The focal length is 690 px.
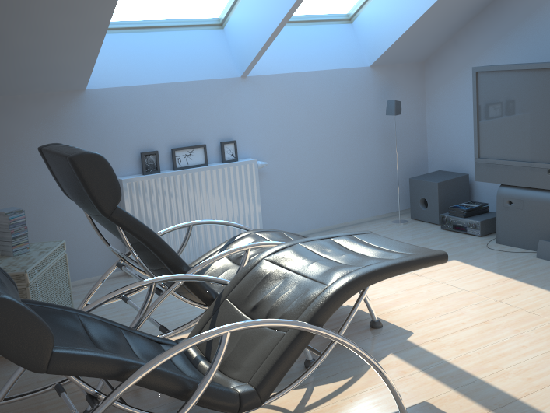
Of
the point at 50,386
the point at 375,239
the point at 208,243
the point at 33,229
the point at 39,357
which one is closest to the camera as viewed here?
the point at 39,357

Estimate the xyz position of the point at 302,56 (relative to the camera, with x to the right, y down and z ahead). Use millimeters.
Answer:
(249, -1370, 6261)

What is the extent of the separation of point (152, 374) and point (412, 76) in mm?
5110

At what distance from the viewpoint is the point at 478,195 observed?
257 inches

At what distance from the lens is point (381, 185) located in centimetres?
682

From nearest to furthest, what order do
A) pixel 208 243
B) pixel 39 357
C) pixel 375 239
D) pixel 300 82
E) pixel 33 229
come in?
pixel 39 357 → pixel 375 239 → pixel 33 229 → pixel 208 243 → pixel 300 82

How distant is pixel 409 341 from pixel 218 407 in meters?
1.63

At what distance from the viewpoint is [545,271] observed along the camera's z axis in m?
4.88

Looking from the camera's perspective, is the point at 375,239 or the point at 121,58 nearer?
the point at 375,239

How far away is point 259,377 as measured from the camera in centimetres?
268

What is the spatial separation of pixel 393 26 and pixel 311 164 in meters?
1.44

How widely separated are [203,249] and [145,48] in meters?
1.72

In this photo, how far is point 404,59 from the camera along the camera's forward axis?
6.65 metres

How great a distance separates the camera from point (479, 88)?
560cm

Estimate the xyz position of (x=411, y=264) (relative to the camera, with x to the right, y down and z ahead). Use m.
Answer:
(0.59, 0.25, 2.97)

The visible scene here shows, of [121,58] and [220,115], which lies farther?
[220,115]

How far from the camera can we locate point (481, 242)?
5.74 metres

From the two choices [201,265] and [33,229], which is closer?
[201,265]

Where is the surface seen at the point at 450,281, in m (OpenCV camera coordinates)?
(1.23, 0.53, 4.82)

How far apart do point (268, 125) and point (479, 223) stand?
6.60 feet

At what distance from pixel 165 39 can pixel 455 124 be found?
2.88 meters

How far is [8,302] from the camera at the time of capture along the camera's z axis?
2130 mm

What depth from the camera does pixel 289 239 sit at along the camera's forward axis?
14.2 ft
